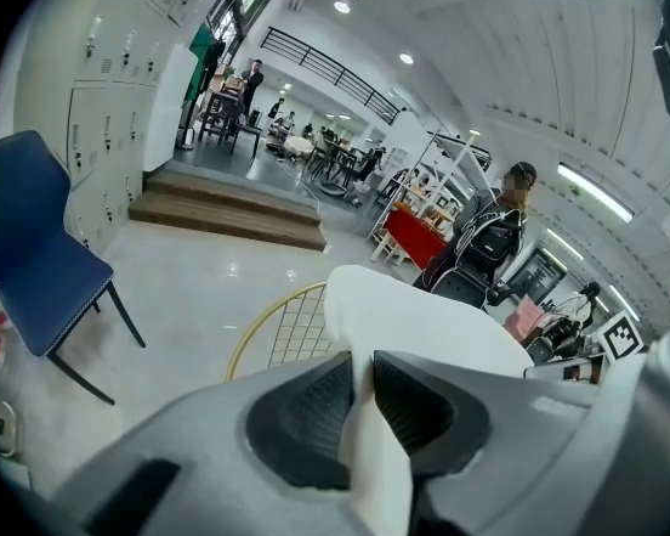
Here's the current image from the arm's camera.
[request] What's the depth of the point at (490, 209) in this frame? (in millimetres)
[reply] 787 millimetres
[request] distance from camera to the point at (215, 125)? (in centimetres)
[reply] 230.2 centimetres
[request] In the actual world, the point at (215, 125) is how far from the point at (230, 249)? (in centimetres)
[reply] 262.6 centimetres
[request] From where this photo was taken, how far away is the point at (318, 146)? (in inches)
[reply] 127.8 inches
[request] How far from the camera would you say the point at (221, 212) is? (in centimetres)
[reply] 147.5 centimetres
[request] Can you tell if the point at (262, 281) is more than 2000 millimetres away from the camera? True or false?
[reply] False
